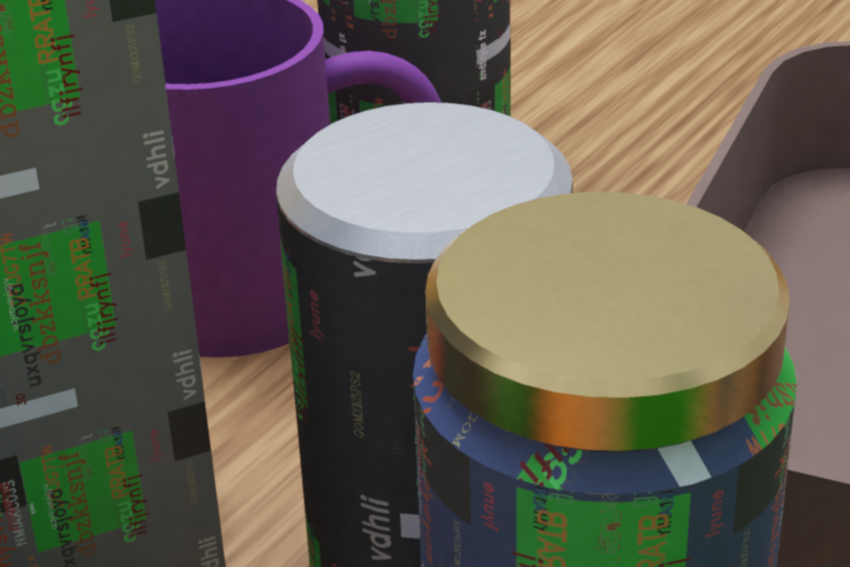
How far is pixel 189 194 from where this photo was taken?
50.1cm

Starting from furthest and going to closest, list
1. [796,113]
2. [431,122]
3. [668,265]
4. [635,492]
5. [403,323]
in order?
[796,113], [431,122], [403,323], [668,265], [635,492]

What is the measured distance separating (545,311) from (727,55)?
42.4 cm

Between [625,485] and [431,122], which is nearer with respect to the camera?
[625,485]

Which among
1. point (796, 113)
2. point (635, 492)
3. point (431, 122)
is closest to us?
point (635, 492)

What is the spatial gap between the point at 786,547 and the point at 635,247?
0.133 m

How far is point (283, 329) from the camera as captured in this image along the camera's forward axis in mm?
534

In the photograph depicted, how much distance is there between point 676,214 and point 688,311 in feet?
0.104

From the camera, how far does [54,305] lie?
0.332 m

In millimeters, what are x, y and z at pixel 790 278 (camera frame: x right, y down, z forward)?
(117, -2, 555)

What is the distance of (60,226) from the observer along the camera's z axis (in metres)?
0.324

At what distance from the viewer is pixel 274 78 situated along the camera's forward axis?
1.606 feet

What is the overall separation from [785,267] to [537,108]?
0.141m

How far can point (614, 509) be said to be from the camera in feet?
0.946

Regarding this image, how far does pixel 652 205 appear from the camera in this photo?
32.4 cm

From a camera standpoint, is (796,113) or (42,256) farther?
(796,113)

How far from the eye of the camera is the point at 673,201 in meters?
0.325

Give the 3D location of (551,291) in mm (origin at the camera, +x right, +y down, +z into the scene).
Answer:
(22, 1, 301)

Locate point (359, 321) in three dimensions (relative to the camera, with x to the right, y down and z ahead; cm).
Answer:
(-1.4, 0.8, 37.1)

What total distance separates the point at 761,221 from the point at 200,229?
0.196 metres

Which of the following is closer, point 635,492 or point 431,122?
point 635,492

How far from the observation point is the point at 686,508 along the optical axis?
0.953ft

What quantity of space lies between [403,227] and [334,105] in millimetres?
240
